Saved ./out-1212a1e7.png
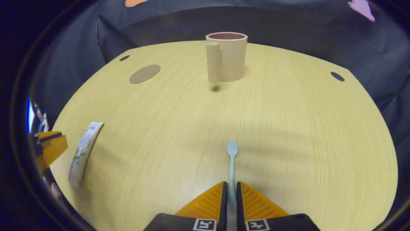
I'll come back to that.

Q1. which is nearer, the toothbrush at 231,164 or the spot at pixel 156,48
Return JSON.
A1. {"result": "toothbrush at 231,164"}

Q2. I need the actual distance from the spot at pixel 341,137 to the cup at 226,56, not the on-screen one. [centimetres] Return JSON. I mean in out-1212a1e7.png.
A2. {"result_cm": 28.5}

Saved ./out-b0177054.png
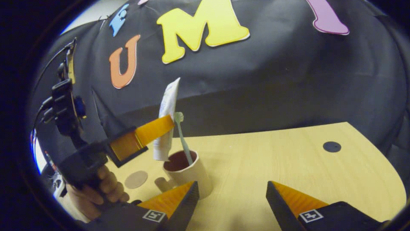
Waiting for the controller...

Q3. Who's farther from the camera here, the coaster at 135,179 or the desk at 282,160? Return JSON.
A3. {"result": "coaster"}

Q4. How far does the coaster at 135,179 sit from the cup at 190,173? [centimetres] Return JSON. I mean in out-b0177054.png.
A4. {"result_cm": 24.5}

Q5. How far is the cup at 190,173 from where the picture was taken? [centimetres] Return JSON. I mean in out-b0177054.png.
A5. {"result_cm": 21.1}

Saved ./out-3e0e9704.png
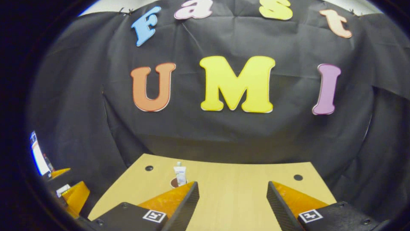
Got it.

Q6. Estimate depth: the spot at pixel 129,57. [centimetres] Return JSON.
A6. {"result_cm": 81.2}

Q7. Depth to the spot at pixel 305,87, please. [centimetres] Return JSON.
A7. {"result_cm": 53.6}

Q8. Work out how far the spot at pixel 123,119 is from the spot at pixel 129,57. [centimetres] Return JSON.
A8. {"result_cm": 49.2}

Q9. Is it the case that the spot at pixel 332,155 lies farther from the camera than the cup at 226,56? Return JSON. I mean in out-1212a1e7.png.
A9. {"result": false}

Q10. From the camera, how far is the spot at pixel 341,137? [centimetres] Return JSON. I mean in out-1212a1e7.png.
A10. {"result_cm": 16.6}

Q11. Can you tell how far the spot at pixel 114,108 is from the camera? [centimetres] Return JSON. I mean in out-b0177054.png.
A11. {"result_cm": 73.9}

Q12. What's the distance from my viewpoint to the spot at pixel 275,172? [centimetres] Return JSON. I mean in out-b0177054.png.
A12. {"result_cm": 24.1}

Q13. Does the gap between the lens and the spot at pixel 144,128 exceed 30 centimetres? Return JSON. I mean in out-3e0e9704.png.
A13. {"result": true}

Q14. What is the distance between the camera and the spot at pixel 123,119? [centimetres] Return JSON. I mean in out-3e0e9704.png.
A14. {"result_cm": 87.6}

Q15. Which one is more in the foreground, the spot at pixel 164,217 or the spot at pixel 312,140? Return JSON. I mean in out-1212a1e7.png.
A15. {"result": "spot at pixel 164,217"}

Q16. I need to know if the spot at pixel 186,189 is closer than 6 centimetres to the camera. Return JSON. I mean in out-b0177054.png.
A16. {"result": false}

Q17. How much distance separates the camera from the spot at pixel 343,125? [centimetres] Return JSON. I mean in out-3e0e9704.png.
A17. {"result_cm": 50.6}

